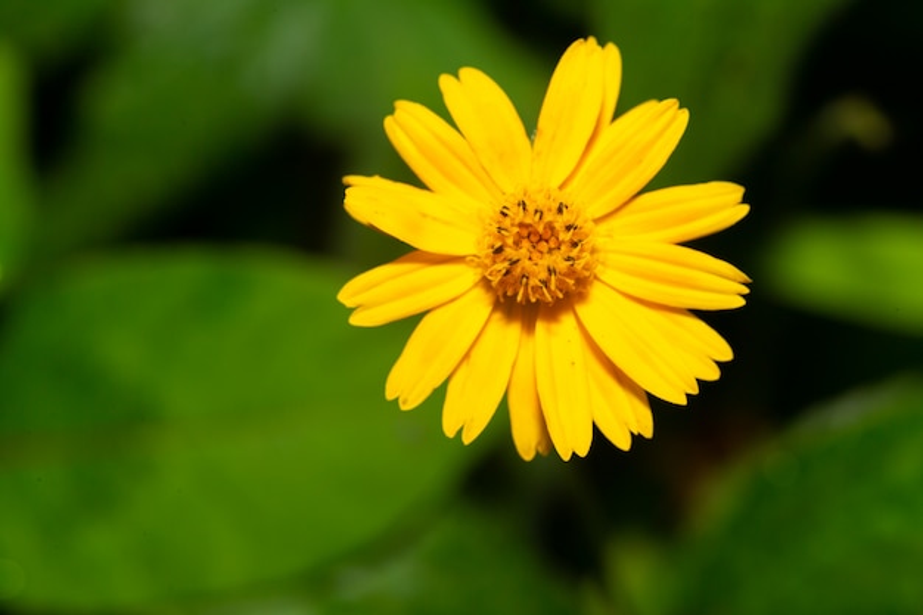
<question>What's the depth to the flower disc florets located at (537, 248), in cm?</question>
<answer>11.3</answer>
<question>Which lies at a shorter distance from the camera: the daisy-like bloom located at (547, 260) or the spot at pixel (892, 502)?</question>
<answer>daisy-like bloom located at (547, 260)</answer>
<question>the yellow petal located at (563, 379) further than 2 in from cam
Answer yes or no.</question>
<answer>Yes.</answer>
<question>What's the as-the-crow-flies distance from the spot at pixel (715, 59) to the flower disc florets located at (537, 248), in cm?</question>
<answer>3.4</answer>
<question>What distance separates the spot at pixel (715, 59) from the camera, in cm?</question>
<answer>13.8</answer>
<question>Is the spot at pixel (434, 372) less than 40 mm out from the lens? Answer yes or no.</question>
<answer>No.</answer>
